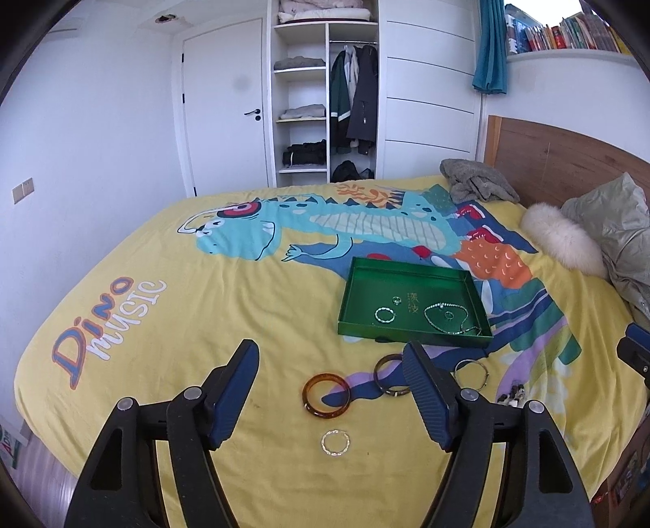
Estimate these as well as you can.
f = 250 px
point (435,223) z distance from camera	84.3 cm
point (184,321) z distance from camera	46.9 cm
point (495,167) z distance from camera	116.5 cm
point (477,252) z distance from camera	65.1 cm
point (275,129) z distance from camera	149.9 cm
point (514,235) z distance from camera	61.3 cm
